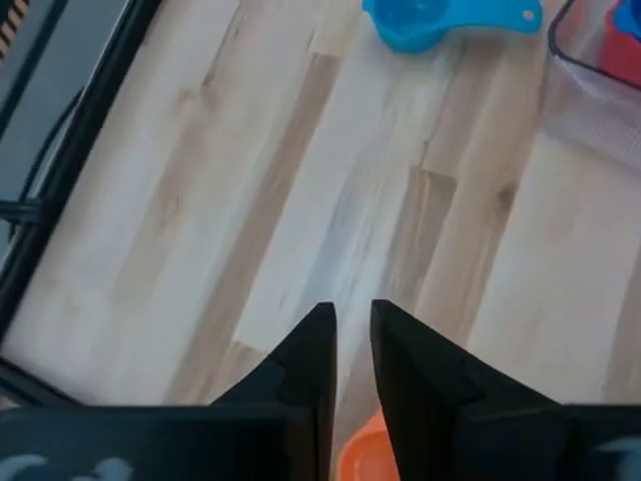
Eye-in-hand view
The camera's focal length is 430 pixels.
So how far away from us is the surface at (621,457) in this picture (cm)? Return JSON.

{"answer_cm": 3.6}

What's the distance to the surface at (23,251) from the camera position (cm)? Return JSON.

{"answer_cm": 41.2}

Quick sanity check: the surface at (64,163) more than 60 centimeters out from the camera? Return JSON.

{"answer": false}

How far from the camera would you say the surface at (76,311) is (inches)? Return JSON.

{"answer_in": 15.8}

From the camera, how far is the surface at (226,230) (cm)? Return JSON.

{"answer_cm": 38.5}

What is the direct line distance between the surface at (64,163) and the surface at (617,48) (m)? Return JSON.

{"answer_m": 0.479}

